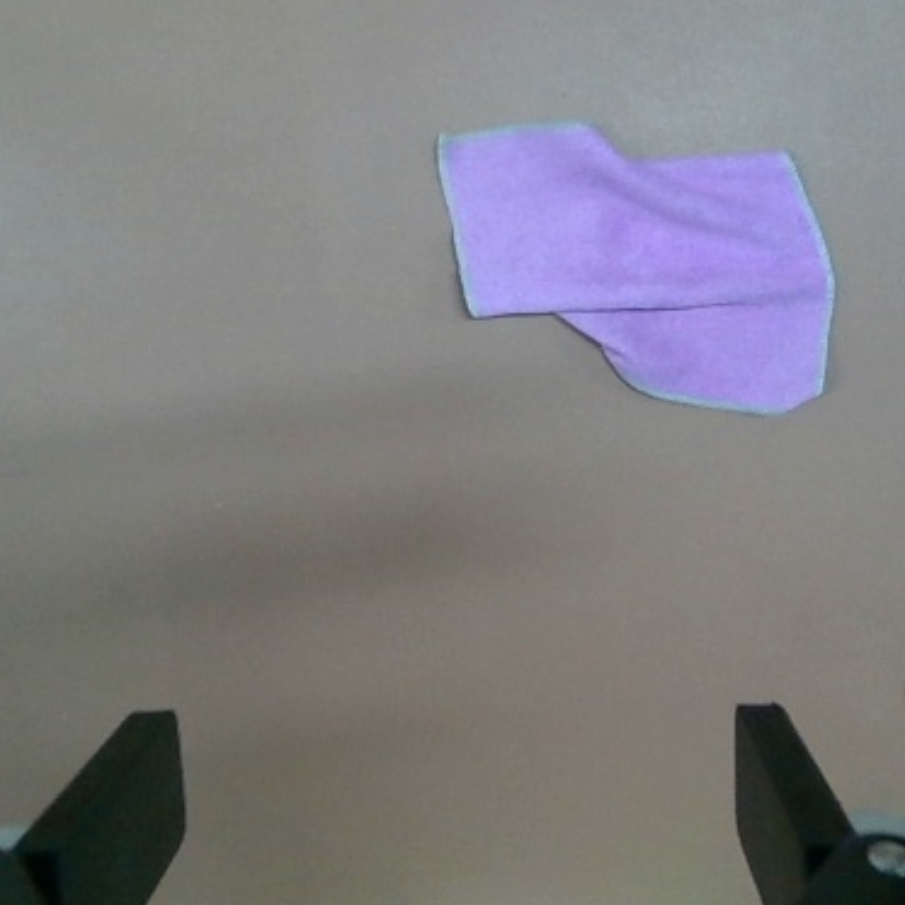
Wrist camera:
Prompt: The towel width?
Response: Roughly 13.5 centimetres.

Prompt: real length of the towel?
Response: Around 24.8 centimetres, longest side.

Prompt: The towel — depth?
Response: The camera is 60.9 centimetres from the towel.

